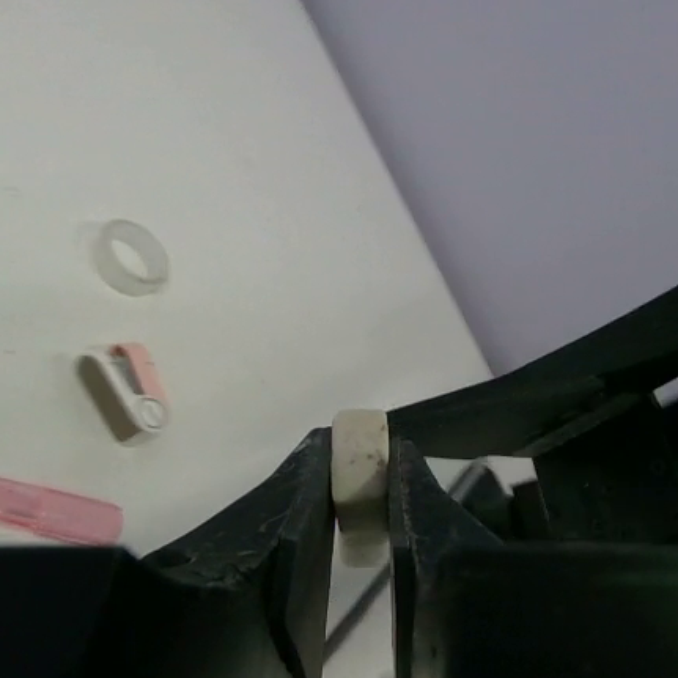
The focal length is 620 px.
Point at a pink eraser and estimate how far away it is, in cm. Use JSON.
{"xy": [57, 515], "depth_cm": 34.1}
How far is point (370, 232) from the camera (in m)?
0.76
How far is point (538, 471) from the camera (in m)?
0.21
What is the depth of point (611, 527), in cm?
19.1
